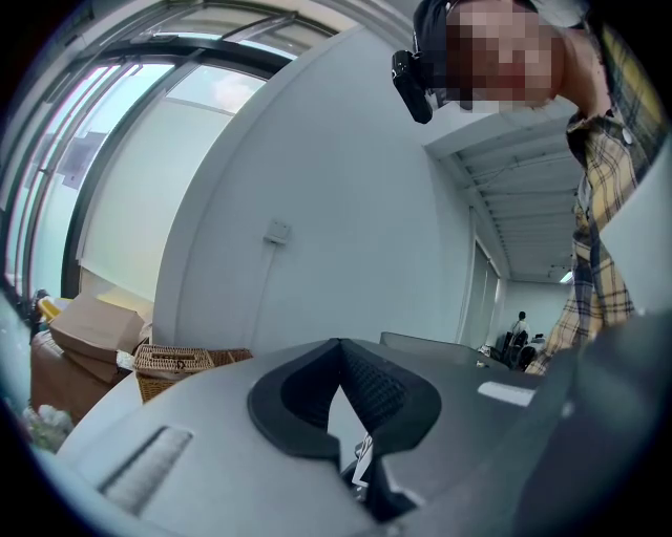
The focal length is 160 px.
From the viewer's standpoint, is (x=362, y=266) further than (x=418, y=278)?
No

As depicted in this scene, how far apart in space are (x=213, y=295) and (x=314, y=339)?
434mm

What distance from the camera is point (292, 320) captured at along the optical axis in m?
0.602

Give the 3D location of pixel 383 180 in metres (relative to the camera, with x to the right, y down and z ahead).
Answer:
(0.259, -0.479, 0.818)

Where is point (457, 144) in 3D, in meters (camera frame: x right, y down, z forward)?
(0.945, -0.962, 0.891)

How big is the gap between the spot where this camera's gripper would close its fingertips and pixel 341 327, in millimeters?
642

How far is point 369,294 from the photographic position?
778 mm

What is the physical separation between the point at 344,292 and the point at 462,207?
5.409 feet

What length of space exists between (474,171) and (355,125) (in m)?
1.509

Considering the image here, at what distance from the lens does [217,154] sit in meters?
0.423

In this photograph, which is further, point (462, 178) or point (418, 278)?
point (462, 178)

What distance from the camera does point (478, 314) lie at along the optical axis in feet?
7.154

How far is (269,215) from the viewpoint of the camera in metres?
0.552

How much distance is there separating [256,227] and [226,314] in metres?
0.334

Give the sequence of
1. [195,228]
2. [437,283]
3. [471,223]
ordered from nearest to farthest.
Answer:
[195,228]
[437,283]
[471,223]

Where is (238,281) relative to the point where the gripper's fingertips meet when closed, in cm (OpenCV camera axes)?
(-35.9, 0.5, 39.7)

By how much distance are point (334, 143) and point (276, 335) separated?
913mm

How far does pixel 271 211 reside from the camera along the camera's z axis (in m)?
0.554

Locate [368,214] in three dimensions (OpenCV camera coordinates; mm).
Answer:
(150, -255, 767)

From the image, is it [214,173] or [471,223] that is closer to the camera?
[214,173]

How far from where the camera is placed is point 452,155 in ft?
3.583

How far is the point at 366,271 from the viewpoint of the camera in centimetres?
76.8

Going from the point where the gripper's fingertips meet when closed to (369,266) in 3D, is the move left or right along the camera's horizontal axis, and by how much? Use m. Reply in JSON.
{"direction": "right", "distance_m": 0.146}

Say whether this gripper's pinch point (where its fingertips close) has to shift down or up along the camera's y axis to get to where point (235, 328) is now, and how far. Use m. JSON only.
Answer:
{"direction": "down", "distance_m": 0.181}

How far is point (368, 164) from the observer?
0.764m

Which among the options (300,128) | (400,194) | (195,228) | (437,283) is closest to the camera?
(195,228)

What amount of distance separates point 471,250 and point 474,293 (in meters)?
0.967
